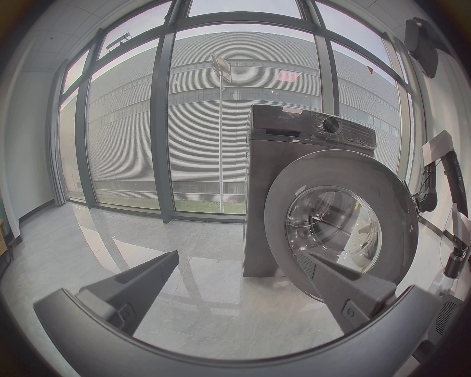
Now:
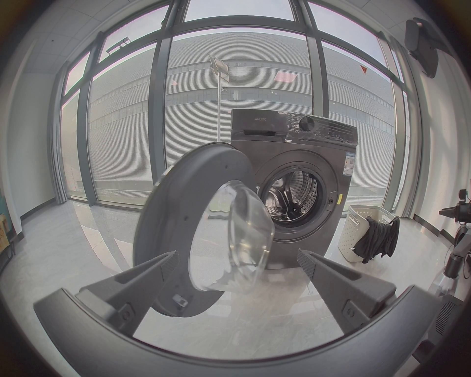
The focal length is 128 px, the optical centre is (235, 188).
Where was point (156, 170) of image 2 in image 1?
[158, 170]
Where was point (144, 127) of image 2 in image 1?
[146, 126]
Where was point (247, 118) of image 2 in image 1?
[269, 116]
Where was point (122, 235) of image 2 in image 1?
[124, 241]
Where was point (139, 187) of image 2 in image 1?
[139, 188]
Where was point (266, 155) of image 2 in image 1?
[289, 157]
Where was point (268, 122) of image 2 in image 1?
[292, 121]
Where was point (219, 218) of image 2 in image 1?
moved
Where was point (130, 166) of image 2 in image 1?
[130, 167]
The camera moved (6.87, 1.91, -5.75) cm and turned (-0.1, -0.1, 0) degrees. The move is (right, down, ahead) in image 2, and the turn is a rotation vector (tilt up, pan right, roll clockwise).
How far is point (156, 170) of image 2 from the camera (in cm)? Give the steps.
In image 1: (158, 170)
Lens distortion: too large to triangulate
Depth ≈ 103.9 cm
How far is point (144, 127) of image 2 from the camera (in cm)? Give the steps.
In image 1: (146, 126)
Lens distortion: too large to triangulate
Depth ≈ 104.7 cm
